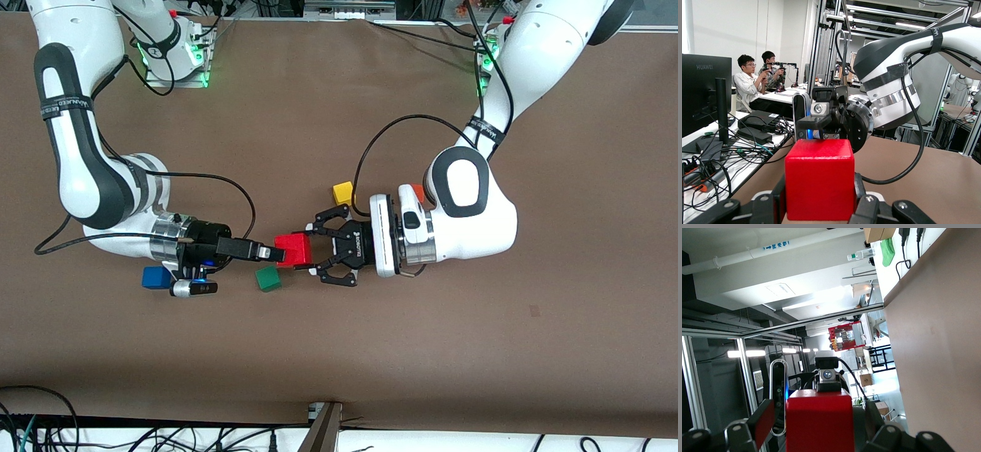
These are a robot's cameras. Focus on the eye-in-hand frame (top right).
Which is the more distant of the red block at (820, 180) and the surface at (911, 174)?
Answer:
surface at (911, 174)
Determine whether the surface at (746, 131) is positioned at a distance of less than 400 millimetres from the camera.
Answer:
nope
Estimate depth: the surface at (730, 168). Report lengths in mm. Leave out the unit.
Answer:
726
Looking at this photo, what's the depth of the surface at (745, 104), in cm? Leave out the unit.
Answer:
231.0
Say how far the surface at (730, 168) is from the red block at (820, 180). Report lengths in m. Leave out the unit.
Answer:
0.745
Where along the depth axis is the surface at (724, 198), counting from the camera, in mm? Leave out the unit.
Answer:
578
